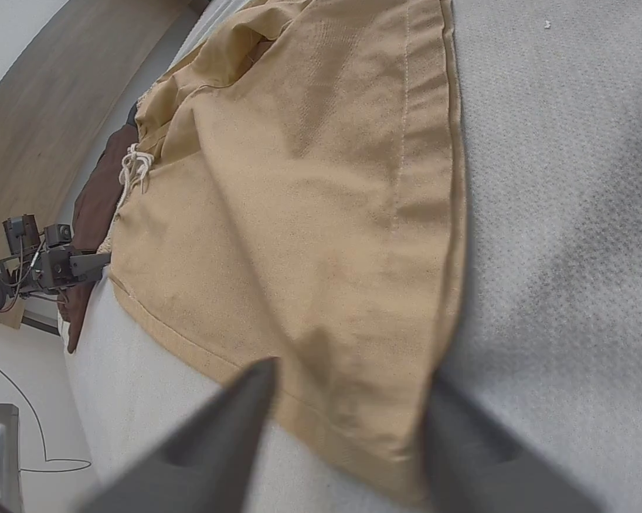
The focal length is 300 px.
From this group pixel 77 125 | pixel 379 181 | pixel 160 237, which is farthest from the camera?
pixel 77 125

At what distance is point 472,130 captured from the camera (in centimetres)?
8.7

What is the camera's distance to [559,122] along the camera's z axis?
0.220ft

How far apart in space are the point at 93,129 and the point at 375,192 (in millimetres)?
1134

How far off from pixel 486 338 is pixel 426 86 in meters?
0.094

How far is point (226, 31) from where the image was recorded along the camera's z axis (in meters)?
0.208

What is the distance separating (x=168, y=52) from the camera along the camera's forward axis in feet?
3.173

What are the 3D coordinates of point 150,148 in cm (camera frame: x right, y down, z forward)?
(-18.4, -10.9, 28.7)

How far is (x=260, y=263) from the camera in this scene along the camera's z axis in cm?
10.5

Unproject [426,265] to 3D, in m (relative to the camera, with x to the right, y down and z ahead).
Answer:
(0.027, 0.003, 0.075)

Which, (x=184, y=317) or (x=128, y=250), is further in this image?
(x=128, y=250)

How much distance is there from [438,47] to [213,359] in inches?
6.53

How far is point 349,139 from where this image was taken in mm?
114

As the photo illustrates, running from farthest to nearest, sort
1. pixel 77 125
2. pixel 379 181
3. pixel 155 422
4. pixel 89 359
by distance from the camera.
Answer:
pixel 77 125 > pixel 89 359 > pixel 155 422 > pixel 379 181

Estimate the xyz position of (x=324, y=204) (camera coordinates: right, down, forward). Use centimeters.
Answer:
(0.1, -1.7, 10.2)

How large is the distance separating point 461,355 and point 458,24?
13.3 cm

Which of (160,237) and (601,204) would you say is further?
(160,237)

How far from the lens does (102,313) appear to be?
0.347 meters

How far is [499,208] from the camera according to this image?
76 millimetres

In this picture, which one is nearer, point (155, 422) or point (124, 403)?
point (155, 422)

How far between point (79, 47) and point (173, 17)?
1.385 feet

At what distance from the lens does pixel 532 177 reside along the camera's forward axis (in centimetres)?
7.1

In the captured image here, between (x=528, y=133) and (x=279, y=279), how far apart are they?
0.292 ft
